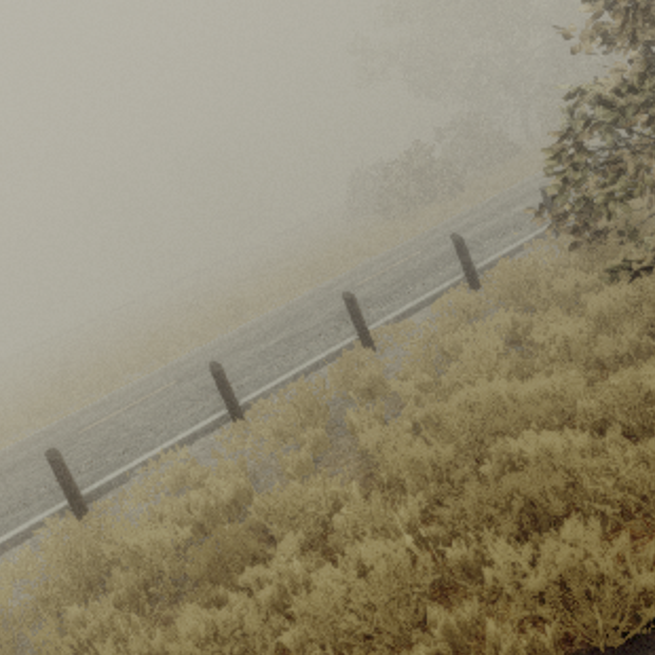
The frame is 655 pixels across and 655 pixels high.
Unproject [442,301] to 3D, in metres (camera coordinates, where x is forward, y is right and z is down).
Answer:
(10.16, 1.61, -0.36)

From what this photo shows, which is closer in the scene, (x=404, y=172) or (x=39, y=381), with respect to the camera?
(x=39, y=381)

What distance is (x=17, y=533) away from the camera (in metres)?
8.52

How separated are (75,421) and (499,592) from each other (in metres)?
11.6

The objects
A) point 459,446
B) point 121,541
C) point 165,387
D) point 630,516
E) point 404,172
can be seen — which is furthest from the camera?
point 404,172

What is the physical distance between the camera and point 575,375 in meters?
6.29

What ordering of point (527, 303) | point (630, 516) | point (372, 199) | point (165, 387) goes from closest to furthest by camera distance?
point (630, 516), point (527, 303), point (165, 387), point (372, 199)

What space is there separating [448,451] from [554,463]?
0.92 metres

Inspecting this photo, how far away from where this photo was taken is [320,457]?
760 cm

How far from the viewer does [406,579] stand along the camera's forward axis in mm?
4339

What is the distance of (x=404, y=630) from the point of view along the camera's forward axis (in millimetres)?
4366

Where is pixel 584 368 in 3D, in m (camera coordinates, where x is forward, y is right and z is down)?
(7.26, 2.54, 0.44)

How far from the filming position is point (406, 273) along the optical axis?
15381 mm

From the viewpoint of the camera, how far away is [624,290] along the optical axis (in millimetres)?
8010

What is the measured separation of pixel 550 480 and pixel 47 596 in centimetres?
464

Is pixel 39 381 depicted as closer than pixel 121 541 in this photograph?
No

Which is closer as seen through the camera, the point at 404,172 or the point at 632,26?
the point at 632,26

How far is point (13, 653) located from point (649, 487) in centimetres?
536

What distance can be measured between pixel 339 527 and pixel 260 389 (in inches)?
211

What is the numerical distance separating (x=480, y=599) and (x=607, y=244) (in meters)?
6.40

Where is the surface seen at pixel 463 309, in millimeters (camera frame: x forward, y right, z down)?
(10720, 2008, -247)

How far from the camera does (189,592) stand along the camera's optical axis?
5.53 meters
